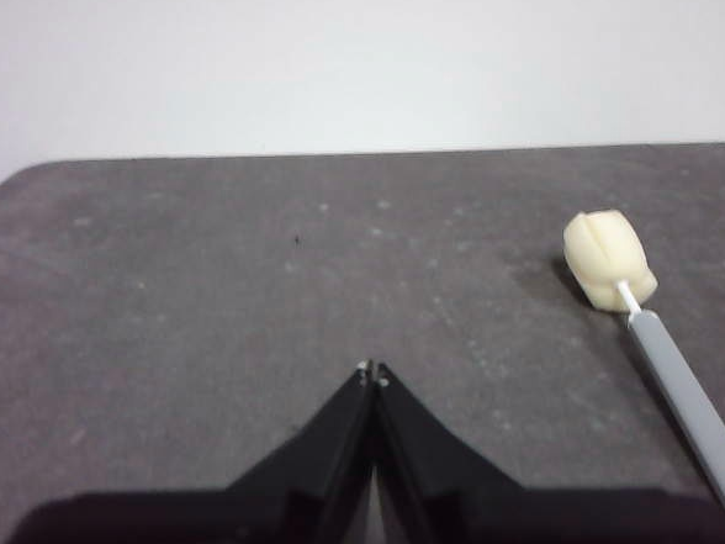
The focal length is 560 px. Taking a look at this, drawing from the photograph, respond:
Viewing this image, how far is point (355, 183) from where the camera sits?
67.0 centimetres

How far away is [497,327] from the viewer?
1.306 ft

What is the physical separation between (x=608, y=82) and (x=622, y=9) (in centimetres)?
9.1

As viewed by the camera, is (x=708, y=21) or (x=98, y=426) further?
(x=708, y=21)

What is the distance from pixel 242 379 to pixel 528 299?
22.5cm

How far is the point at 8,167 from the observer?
2.450 ft

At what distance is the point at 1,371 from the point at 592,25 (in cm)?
75.1

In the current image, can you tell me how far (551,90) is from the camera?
763mm

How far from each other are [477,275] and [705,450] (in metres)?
0.22

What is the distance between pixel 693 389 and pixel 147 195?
1.827ft

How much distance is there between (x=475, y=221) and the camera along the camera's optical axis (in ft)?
1.86

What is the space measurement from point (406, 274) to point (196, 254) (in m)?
0.19

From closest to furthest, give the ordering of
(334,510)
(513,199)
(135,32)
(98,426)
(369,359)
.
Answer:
(334,510) < (98,426) < (369,359) < (513,199) < (135,32)

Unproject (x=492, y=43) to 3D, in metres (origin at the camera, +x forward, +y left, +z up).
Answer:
(0.729, -0.170, 0.298)

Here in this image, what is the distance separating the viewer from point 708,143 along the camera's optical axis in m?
0.82

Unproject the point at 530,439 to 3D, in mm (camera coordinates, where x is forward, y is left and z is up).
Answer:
(302, -91, -91)

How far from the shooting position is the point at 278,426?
1.025ft

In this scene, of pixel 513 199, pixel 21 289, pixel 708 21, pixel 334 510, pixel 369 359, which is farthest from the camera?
pixel 708 21

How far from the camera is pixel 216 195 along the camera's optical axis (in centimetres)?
63.4

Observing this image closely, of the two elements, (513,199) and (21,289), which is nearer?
(21,289)

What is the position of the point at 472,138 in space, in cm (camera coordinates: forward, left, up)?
(78.4, -15.5, 18.8)

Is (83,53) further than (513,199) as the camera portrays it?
Yes

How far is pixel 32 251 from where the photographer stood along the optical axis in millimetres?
511
